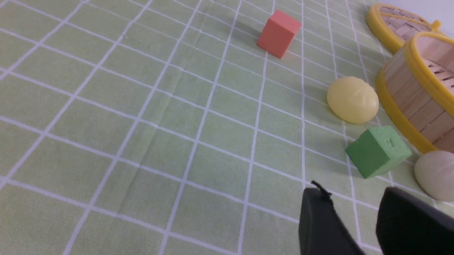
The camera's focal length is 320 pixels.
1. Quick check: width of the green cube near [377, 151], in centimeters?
5
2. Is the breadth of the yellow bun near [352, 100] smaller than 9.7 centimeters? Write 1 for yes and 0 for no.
1
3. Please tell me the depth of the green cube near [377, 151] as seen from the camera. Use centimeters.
28
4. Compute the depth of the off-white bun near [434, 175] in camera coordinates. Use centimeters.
31
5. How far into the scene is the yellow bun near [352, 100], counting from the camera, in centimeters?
33
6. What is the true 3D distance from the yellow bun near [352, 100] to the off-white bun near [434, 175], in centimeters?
10
